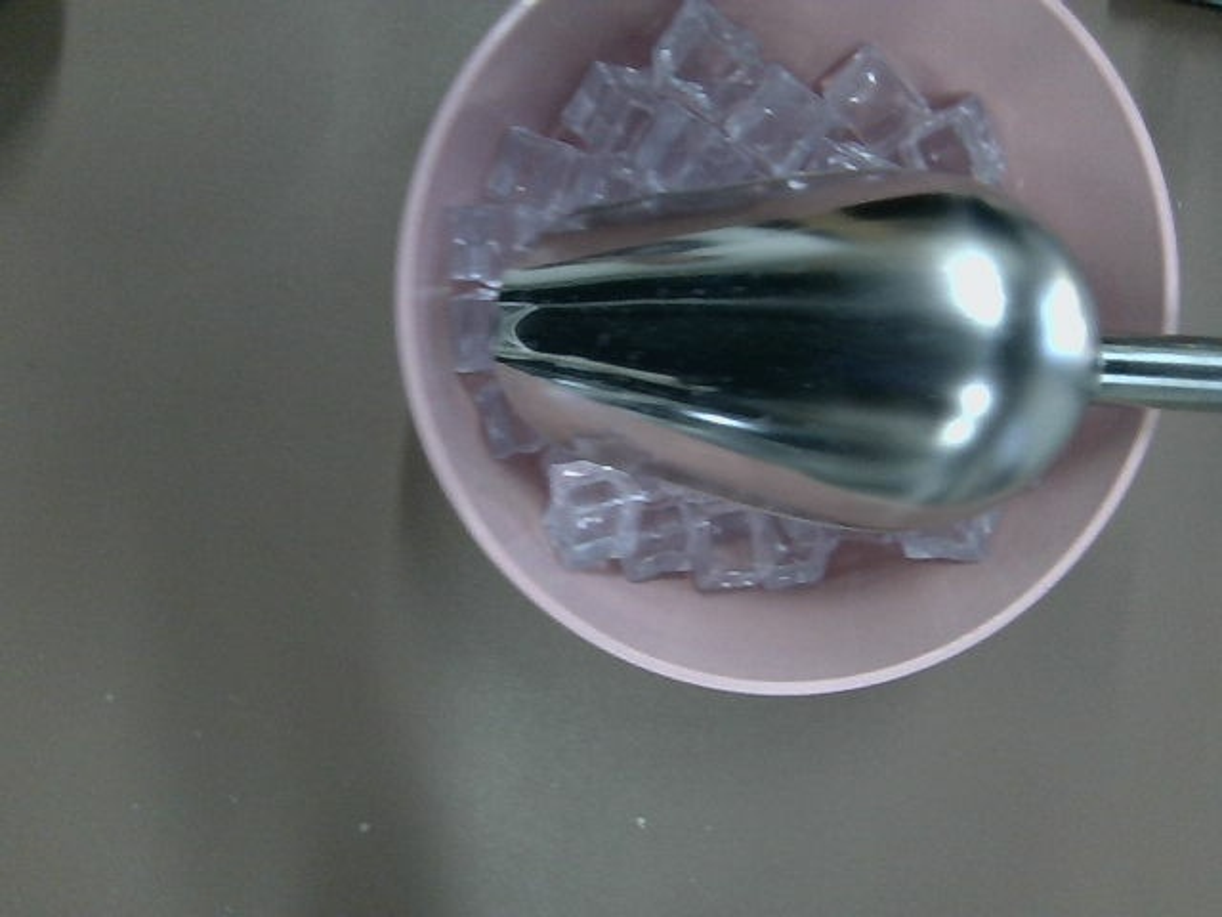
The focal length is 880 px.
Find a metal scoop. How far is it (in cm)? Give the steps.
Location: (871, 352)
Endpoints: (859, 176), (859, 524)
Size in the image = 524 − 176 = 348 px
Real size ≈ 8.8 cm
Depth = focal length × real size ÷ size in the image = 880 × 8.8 ÷ 348 = 22.3 cm
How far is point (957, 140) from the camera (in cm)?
26.0
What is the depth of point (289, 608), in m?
0.307
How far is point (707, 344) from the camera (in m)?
0.212
